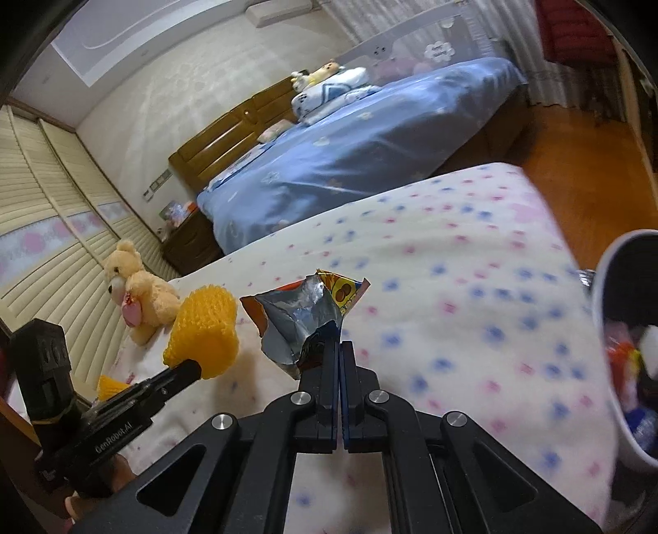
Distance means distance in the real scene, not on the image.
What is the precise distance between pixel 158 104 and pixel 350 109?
77.35 inches

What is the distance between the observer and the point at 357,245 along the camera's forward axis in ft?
0.83

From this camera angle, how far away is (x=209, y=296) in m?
0.20

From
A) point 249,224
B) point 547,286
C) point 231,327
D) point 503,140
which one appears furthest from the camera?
point 503,140

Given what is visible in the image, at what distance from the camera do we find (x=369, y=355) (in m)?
0.16

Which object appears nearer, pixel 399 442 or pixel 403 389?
pixel 399 442

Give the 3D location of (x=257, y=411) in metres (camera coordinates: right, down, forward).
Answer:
(-0.061, 0.104, 0.178)

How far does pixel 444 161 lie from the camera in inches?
26.35

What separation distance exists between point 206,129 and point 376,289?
2.50 metres

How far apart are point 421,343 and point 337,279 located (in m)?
0.07

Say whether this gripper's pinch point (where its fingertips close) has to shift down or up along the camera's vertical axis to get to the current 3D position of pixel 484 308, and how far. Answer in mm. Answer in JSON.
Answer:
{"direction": "up", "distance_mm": 20}

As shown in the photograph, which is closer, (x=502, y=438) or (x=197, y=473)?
(x=197, y=473)

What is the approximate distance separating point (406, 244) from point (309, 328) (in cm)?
13.7

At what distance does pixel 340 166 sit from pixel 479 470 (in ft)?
1.83

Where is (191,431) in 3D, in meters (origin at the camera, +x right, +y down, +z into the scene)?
(-0.147, 0.154, 0.199)

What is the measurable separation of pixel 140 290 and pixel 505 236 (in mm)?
572

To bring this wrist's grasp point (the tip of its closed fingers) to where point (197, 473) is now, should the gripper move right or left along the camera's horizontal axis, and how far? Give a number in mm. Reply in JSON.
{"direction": "left", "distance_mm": 35}

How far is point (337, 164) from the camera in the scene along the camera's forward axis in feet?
1.68

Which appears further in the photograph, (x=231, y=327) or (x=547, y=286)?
(x=231, y=327)

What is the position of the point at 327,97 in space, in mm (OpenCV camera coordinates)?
(-40, -1217, 1353)

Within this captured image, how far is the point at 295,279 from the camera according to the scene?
278mm

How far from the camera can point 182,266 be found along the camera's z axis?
1.93m

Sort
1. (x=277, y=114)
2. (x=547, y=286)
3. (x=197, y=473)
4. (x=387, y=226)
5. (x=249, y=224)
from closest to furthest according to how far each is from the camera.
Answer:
1. (x=197, y=473)
2. (x=547, y=286)
3. (x=387, y=226)
4. (x=249, y=224)
5. (x=277, y=114)

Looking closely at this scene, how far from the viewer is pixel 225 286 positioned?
1.239 ft

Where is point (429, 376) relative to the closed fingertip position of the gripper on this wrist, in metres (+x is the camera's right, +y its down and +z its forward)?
(0.053, 0.018, 0.001)

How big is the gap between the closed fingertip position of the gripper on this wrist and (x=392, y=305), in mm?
68

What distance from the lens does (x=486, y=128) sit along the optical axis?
0.75m
